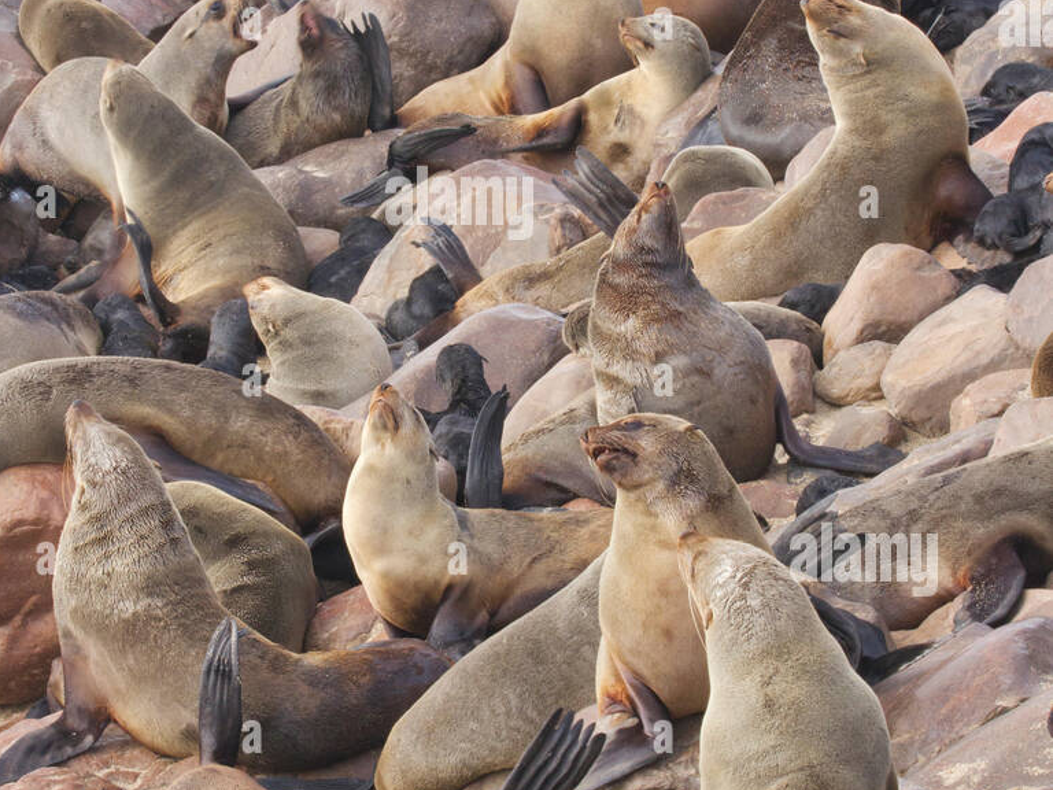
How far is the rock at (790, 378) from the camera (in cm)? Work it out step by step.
Opposite edges: (785, 339), (809, 414)
True size ~ 23.8 cm
Size in pixels = sqrt((809 - 785)**2 + (414 - 339)**2) = 79 px
Focal length ~ 4160 px
Distance = focal length * true size / size in pixels = 4160 * 23.8 / 79 = 1253.3 cm
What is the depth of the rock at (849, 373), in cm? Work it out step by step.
Opposite edges: (817, 395), (894, 346)
True size ~ 27.9 cm
Size in pixels = sqrt((894 - 817)**2 + (395 - 346)**2) = 91 px
Distance = focal length * true size / size in pixels = 4160 * 27.9 / 91 = 1275.4 cm
